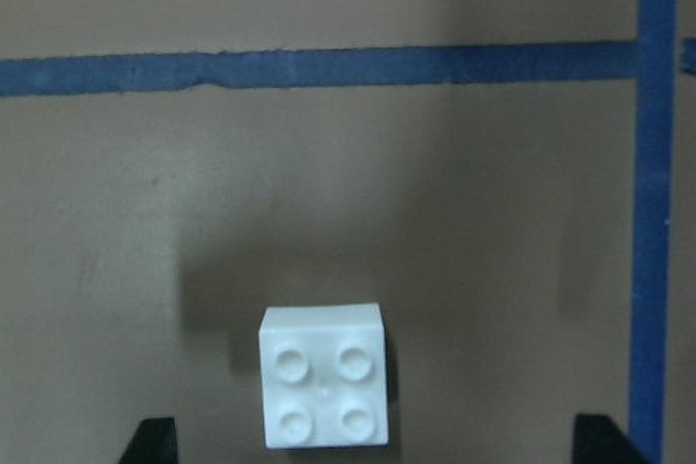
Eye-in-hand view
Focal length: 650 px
[request] Is the width of the block at (322, 355) above 2 centimetres? (Y/N)
[reply] Y
